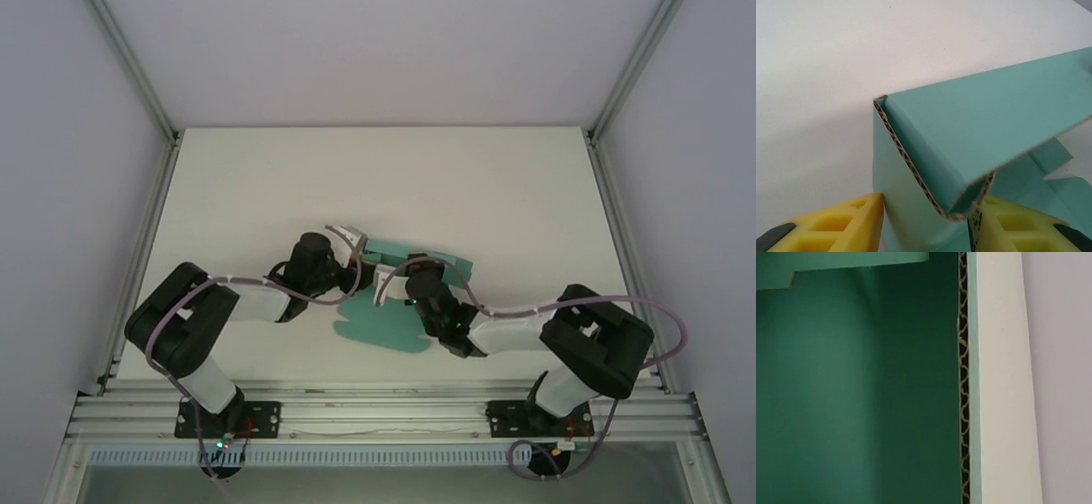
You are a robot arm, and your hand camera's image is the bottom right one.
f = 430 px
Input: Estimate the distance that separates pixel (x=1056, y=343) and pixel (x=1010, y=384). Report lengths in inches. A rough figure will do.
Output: Around 4 in.
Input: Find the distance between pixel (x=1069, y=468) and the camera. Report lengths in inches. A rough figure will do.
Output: Around 22 in.
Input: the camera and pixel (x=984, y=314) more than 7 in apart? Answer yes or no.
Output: Yes.
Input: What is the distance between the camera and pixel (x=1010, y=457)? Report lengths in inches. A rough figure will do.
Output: Around 18 in.
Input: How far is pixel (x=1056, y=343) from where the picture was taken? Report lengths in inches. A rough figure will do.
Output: Around 21 in.
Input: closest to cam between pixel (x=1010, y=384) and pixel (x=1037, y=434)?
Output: Pixel (x=1010, y=384).
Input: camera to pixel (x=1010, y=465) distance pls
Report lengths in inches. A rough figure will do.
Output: Around 18 in.
